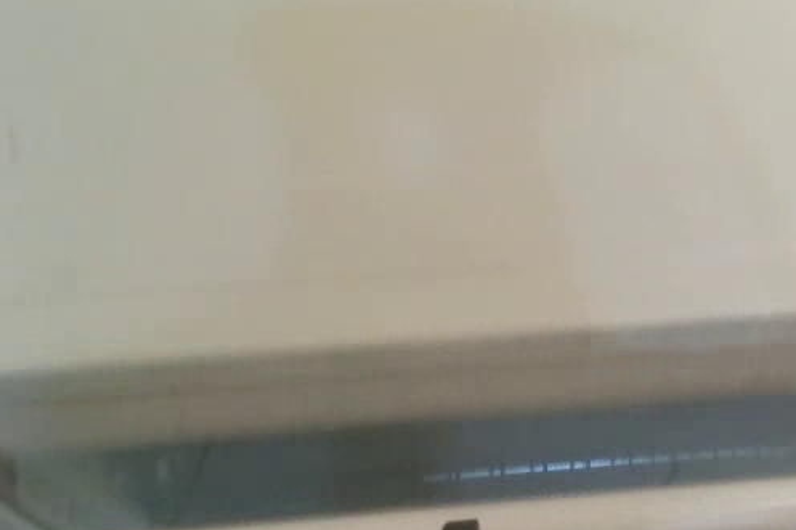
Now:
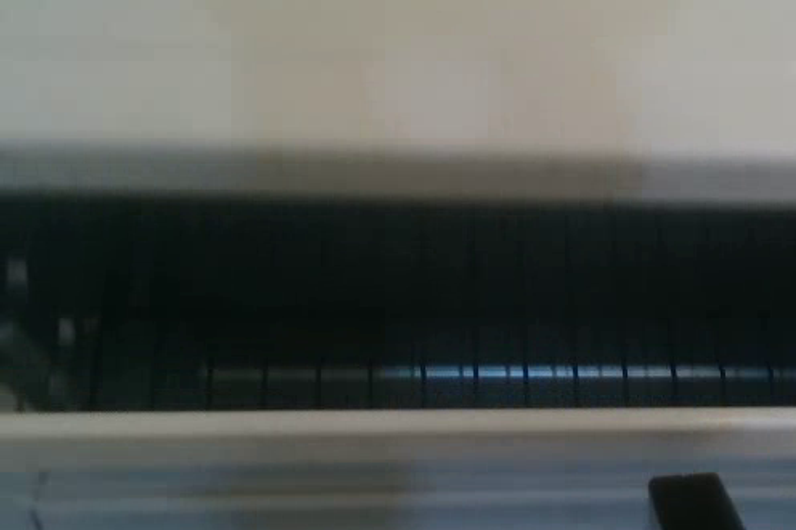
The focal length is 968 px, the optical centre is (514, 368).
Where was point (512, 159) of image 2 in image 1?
[490, 343]
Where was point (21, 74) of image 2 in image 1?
[155, 319]
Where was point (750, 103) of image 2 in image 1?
[655, 287]
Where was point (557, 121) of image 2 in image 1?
[519, 314]
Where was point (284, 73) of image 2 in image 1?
[330, 299]
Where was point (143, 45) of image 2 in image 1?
[234, 290]
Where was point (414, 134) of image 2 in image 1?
[421, 333]
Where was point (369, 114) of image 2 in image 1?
[389, 322]
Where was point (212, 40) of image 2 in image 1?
[280, 282]
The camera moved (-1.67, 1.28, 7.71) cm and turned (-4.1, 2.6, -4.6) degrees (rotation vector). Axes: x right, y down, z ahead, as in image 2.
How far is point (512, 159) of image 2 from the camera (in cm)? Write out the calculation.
Same point in image 1: (490, 343)
Lens distortion: small
Corrected for the turn = (490, 343) rotated by (4.1, -2.6, 4.6) degrees = (451, 270)
Disparity in y = 270 - 159 = 111 px
Pixels from centre = 270 - 368 = -98 px
Depth = (focal length * move down - pixels from centre * move ahead) / disparity = (968 * 1.28 - (-98) * 7.71) / 111 = (1239.04 - (-755.58)) / 111 = 1994.62 / 111 = 18.0 cm
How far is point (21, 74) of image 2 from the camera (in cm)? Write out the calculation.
Same point in image 1: (155, 319)
Lens distortion: small
Corrected for the turn = (155, 319) rotated by (4.1, -2.6, 4.6) degrees = (109, 216)
Disparity in y = 216 - 74 = 142 px
Pixels from centre = 216 - 368 = -152 px
Depth = (focal length * move down - pixels from centre * move ahead) / disparity = (968 * 1.28 - (-152) * 7.71) / 142 = (1239.04 - (-1171.92)) / 142 = 2410.96 / 142 = 17.0 cm
